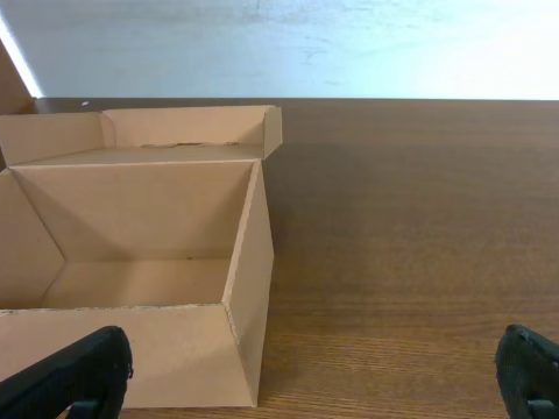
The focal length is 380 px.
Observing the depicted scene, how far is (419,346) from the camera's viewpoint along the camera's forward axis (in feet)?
0.837

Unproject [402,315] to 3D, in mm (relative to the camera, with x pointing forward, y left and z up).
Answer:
(275, -92, -80)

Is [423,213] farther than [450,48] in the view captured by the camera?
No

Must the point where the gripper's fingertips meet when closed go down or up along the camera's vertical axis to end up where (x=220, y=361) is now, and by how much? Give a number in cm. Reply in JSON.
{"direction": "down", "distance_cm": 4.8}

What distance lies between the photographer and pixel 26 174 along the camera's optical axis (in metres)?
0.305

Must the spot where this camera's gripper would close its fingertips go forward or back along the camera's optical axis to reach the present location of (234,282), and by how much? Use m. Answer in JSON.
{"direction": "forward", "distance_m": 0.100}

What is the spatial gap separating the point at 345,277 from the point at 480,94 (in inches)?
16.33

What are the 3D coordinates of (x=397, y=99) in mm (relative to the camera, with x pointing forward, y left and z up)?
(573, -184, 171)

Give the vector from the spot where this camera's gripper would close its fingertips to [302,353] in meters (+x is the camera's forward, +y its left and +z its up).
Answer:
(0.168, -0.007, -0.066)

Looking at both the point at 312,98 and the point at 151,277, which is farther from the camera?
the point at 312,98

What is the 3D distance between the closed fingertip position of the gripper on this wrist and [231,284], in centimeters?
10.0

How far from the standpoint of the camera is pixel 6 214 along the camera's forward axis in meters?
0.297

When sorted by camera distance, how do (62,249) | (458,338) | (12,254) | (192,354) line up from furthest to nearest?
(62,249)
(12,254)
(458,338)
(192,354)

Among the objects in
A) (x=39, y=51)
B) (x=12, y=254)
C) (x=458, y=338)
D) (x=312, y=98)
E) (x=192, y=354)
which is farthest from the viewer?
(x=39, y=51)

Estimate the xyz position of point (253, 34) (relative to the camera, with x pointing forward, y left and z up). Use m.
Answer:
(0.560, 0.037, 0.257)

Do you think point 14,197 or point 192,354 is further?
point 14,197

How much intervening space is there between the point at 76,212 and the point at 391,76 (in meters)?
0.456

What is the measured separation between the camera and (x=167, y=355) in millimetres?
206

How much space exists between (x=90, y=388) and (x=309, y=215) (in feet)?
0.997

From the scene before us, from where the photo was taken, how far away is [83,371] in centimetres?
8.1

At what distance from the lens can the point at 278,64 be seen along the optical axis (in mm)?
581

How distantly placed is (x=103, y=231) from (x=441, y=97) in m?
0.497

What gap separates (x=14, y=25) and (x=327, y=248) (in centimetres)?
62.3

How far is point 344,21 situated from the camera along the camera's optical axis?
52.3 cm

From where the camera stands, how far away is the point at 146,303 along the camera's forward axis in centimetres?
31.4

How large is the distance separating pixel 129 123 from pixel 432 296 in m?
0.319

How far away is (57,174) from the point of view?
30.3cm
